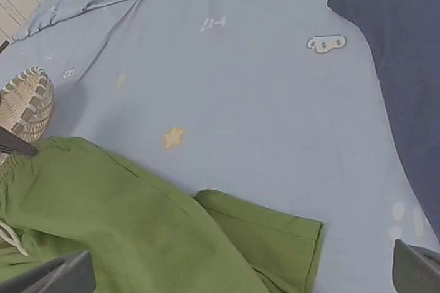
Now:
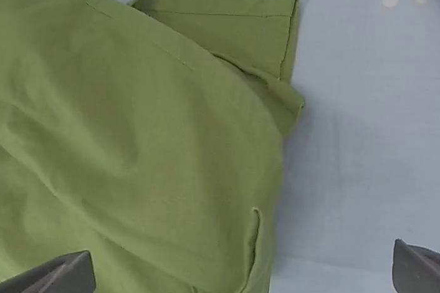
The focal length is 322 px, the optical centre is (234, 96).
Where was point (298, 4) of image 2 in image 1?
[323, 229]
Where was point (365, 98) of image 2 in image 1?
out of view
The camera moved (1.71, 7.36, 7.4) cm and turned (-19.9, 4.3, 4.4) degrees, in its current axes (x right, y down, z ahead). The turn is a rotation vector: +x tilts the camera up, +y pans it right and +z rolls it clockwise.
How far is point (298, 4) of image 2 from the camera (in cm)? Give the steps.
In image 1: (323, 229)
Lens distortion: too large to triangulate
Depth by eye ≈ 21.3 cm
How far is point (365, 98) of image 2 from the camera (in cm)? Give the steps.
In image 1: out of view, so can't triangulate
Depth by eye ≈ 17.8 cm
